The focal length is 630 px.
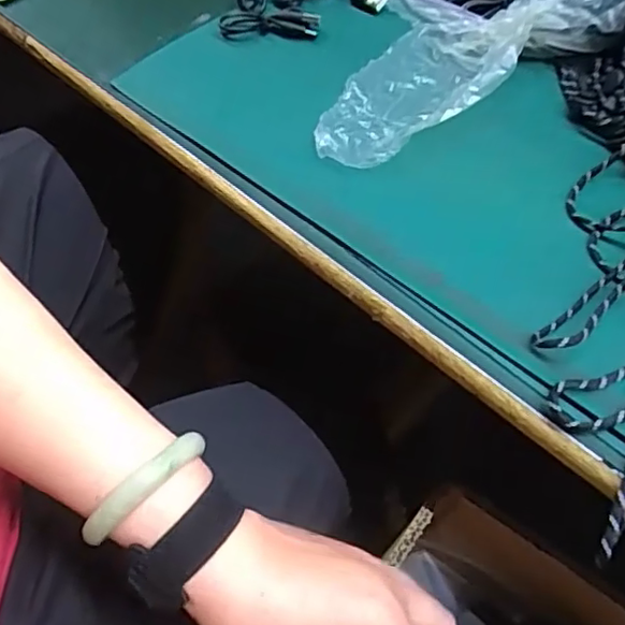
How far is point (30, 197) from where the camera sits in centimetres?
53.6

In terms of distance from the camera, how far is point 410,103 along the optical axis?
0.41m

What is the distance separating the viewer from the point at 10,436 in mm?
268

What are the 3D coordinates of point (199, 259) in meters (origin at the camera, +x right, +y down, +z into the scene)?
(-0.124, -0.057, 0.673)

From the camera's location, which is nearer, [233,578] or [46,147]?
[233,578]

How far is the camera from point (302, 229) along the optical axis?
1.190ft

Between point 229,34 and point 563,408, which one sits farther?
point 229,34

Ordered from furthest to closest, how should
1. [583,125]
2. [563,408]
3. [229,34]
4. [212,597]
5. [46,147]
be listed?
[46,147] > [229,34] > [583,125] > [563,408] > [212,597]

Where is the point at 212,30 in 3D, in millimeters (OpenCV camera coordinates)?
(-74, -205, 451)

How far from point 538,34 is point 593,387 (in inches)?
9.34

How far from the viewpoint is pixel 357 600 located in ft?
0.95

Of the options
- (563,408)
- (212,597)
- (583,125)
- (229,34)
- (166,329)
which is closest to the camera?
(212,597)

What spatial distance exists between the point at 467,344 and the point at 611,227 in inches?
4.19

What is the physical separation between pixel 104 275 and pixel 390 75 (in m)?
0.30

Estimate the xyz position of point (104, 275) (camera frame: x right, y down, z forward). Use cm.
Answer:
(-18.8, -3.3, 55.2)

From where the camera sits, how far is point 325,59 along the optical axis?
437 millimetres

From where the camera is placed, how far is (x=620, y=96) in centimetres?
38.7

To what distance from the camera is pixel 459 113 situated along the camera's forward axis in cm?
38.4

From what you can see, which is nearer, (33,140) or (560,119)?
(560,119)

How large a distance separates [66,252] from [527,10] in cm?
40.4

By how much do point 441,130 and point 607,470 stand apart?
0.664 feet

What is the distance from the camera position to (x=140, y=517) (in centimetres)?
27.1

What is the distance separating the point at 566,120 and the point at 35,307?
32.6 cm
